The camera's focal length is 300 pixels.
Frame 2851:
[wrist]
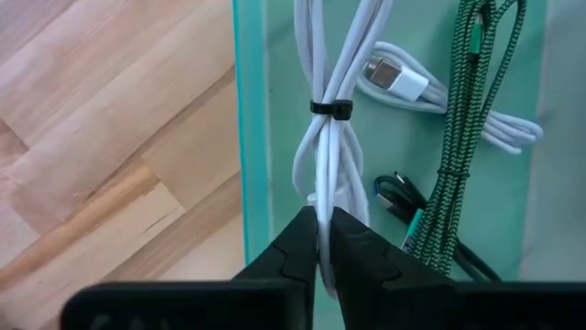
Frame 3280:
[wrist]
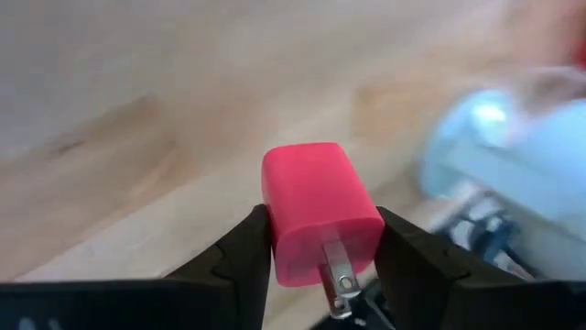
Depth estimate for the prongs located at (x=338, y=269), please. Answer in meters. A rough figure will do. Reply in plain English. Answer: About 0.08 m from the camera.
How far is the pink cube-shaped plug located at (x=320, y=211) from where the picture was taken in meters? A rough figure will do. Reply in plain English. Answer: 0.09 m.
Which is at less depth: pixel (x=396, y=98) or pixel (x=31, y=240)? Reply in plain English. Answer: Pixel (x=31, y=240), I think.
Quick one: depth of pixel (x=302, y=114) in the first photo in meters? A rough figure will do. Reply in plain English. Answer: About 0.18 m.
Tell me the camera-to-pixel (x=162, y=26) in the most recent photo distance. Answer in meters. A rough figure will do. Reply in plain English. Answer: Maybe 0.10 m.
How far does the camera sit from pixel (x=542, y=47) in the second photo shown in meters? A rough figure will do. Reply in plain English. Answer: 0.24 m or so.
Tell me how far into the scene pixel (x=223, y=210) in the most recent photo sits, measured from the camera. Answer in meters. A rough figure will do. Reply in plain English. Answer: Its depth is about 0.15 m.
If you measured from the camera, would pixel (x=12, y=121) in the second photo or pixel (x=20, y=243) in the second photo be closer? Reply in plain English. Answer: Closer: pixel (x=12, y=121) in the second photo
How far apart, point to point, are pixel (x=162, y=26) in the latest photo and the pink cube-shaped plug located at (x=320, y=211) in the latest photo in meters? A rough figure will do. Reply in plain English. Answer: Roughly 0.08 m in a straight line.
